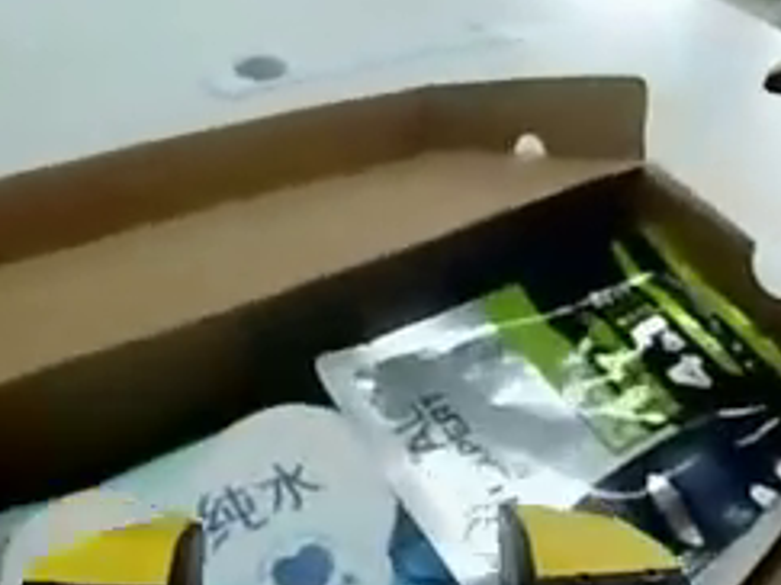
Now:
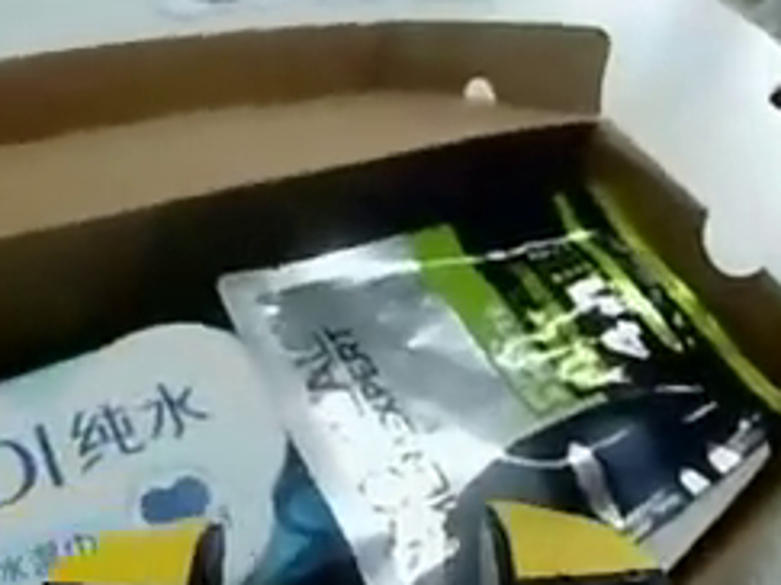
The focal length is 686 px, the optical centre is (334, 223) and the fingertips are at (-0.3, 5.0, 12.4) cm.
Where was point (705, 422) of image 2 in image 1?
[769, 438]
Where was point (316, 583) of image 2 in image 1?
out of view
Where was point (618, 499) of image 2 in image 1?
[697, 520]
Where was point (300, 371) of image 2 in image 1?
[400, 437]
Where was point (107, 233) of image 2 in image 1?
[211, 330]
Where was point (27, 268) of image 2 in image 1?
[133, 367]
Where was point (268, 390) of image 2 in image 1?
[372, 458]
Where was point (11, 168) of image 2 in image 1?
[93, 267]
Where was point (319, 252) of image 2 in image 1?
[403, 324]
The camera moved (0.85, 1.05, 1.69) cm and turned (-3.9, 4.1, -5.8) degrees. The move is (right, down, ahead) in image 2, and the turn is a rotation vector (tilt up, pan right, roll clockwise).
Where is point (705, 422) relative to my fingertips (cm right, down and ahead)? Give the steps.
In image 1: (769, 438)
Lens distortion: too large to triangulate
Depth by eye ≈ 18.2 cm
Right of the camera ≈ 11.4 cm
Down from the camera ≈ 6.1 cm
Offset = (right, down, depth) − fingertips = (11.4, 6.1, 18.2) − (-0.3, 5.0, 12.4) = (11.7, 1.1, 5.8) cm
Is that point where the fingertips would close? no
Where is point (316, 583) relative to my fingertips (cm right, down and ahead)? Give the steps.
In image 1: out of view, so can't triangulate
Depth by eye ≈ 14.1 cm
Right of the camera ≈ -0.4 cm
Down from the camera ≈ 8.2 cm
Offset = (right, down, depth) − fingertips = (-0.4, 8.2, 14.1) − (-0.3, 5.0, 12.4) = (-0.1, 3.2, 1.7) cm
Is that point where the fingertips would close? no
